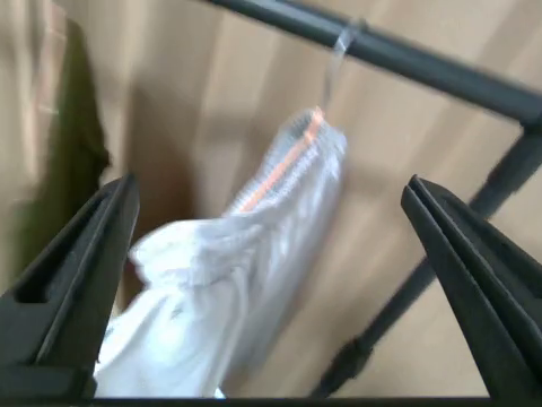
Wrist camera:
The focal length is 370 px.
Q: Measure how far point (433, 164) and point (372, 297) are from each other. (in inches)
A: About 12.7 in, straight-line.
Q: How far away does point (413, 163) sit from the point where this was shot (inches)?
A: Depth: 21.2 in.
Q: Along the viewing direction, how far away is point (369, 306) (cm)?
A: Roughly 76.1 cm.
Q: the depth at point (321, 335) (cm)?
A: Looks like 84.9 cm.
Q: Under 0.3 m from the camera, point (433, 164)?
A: No
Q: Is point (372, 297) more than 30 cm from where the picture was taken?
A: Yes
